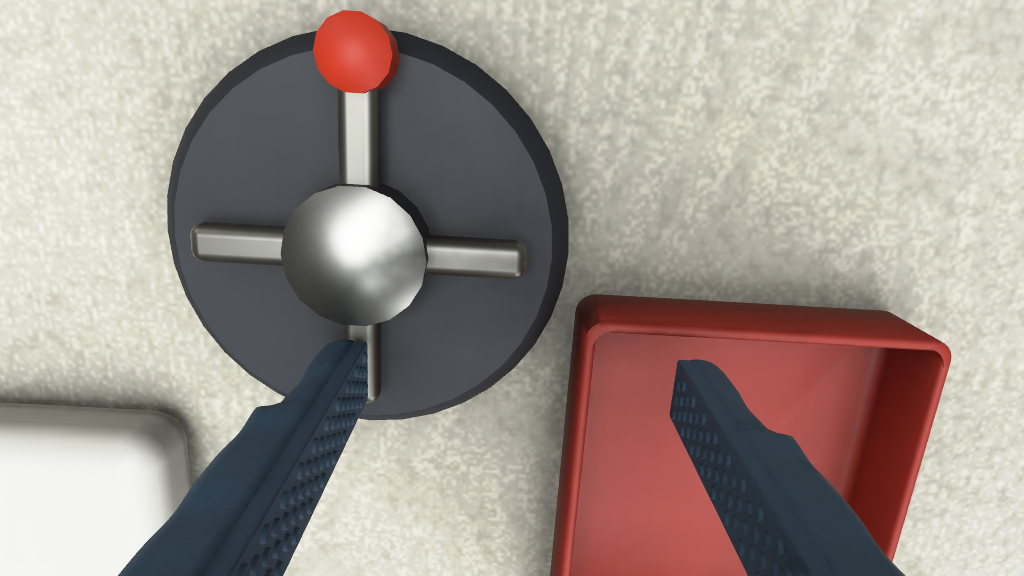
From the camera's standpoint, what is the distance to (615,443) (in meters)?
0.20

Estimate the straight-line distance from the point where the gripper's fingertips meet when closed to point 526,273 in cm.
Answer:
2.8

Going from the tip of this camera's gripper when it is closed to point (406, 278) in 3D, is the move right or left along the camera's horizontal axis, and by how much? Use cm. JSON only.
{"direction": "left", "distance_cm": 2.9}

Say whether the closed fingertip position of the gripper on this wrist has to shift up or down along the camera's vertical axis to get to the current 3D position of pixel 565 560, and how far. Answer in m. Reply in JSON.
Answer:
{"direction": "down", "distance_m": 0.058}

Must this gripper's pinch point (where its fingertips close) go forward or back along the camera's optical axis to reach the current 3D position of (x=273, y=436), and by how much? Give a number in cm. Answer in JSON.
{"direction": "back", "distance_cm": 5.1}

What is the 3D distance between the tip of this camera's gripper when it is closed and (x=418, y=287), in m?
0.04

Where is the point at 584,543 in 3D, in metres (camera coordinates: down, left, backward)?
(0.088, -0.025, -0.216)

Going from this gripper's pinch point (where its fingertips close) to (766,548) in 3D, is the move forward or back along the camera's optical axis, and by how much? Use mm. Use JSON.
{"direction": "back", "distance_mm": 62}

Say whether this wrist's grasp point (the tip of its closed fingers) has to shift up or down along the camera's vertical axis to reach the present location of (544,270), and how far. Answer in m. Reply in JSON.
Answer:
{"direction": "up", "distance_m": 0.029}

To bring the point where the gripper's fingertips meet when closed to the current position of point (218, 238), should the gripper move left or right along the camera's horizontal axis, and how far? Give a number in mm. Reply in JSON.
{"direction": "left", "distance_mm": 76}

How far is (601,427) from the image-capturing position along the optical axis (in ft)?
0.66

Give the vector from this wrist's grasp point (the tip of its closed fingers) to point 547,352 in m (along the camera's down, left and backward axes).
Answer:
(-0.004, -0.009, -0.031)

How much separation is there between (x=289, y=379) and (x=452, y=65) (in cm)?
9.7

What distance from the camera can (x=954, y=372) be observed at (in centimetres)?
20.0

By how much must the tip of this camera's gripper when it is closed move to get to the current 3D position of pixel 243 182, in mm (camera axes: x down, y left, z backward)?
(-51, 72, 5)

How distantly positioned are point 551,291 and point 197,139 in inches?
3.91

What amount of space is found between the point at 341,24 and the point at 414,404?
0.10 meters

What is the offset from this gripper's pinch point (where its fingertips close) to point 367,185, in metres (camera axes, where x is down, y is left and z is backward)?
(-0.049, 0.038, 0.014)

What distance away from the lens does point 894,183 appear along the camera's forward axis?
182 millimetres

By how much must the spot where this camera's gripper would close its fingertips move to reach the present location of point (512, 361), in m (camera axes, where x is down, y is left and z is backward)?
(-0.003, 0.002, -0.013)
